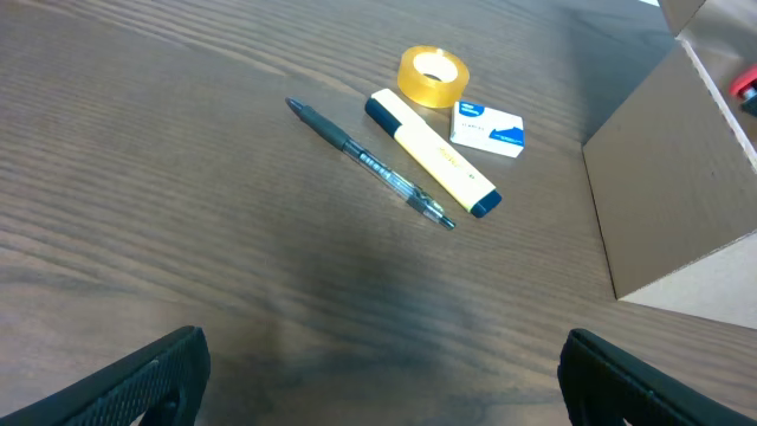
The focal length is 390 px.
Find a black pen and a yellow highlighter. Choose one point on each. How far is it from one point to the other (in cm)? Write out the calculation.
Black pen: at (332, 134), depth: about 25.5 cm
Yellow highlighter: at (451, 169), depth: about 25.2 cm
Offset across the image: about 8.1 cm
Depth offset = 25.5 - 25.2 = 0.3 cm
Straight-line distance = sqrt(offset across the image^2 + depth offset^2) = sqrt(8.1^2 + 0.3^2) = 8.1 cm
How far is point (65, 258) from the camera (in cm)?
18.6
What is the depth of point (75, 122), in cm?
22.8
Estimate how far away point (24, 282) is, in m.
0.177
